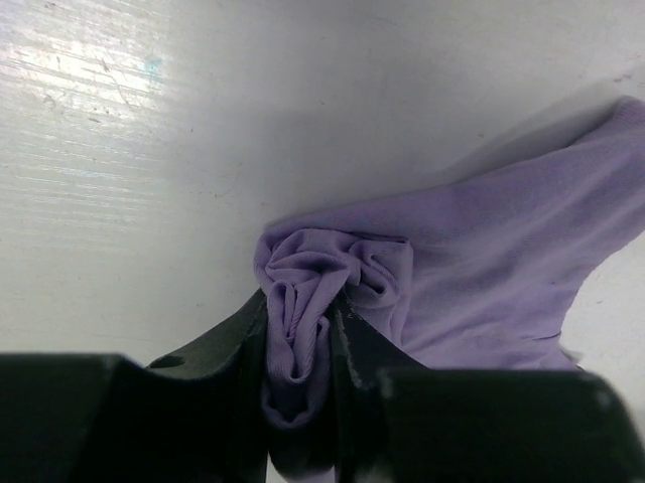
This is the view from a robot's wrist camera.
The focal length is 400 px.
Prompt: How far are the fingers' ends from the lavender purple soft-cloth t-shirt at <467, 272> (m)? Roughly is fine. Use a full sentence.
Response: The gap between the jaw tips and the lavender purple soft-cloth t-shirt at <467, 272> is about 0.07 metres.

